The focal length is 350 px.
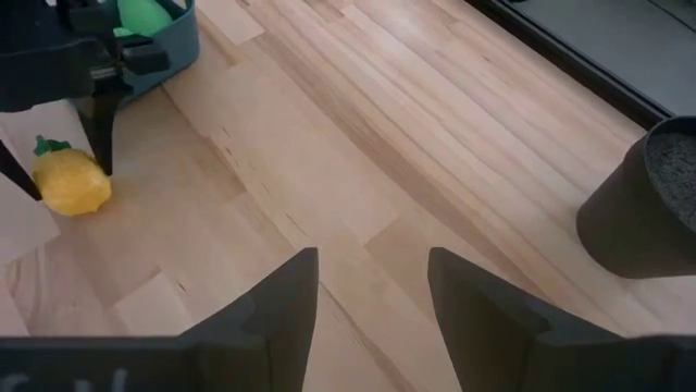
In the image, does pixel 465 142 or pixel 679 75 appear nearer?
pixel 465 142

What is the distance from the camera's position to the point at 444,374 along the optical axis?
263mm

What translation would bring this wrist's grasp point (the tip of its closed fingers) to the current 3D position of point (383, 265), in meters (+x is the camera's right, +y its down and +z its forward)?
(0.022, 0.037, 0.188)

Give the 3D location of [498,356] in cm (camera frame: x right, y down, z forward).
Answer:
(3.0, 3.1, 6.8)

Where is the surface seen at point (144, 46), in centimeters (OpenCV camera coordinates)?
(-15.4, -11.7, 26.8)

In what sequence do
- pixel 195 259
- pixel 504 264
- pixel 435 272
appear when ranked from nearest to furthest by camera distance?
pixel 435 272
pixel 195 259
pixel 504 264

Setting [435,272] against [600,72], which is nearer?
[435,272]

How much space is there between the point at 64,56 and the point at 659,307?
0.47 metres

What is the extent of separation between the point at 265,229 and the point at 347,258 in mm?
74

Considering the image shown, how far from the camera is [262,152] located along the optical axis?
33.7cm

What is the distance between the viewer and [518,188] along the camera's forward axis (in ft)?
1.13

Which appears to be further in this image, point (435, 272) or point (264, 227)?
point (264, 227)

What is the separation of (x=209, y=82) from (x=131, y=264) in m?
0.20

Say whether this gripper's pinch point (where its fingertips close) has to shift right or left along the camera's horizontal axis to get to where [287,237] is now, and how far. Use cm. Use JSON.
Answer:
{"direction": "left", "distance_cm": 5.9}

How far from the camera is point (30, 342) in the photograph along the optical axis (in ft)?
0.11

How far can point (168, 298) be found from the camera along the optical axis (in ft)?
0.89

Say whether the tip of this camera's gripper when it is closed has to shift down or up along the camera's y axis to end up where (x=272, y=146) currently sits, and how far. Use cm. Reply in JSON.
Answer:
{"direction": "up", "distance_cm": 6.9}

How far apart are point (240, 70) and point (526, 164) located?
1.044 ft

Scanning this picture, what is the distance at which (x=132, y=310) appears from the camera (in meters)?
0.26

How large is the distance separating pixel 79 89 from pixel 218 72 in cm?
18.5

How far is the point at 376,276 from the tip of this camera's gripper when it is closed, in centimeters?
19.0

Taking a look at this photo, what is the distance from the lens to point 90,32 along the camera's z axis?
9.22 inches

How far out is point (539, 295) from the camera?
11.71 inches

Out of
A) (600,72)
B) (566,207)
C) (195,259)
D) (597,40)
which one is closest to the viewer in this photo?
(195,259)

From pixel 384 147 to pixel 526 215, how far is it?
15.0cm

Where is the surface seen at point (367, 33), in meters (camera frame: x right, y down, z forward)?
(0.027, -0.201, 0.427)

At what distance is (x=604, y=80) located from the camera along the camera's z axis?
40.3 centimetres
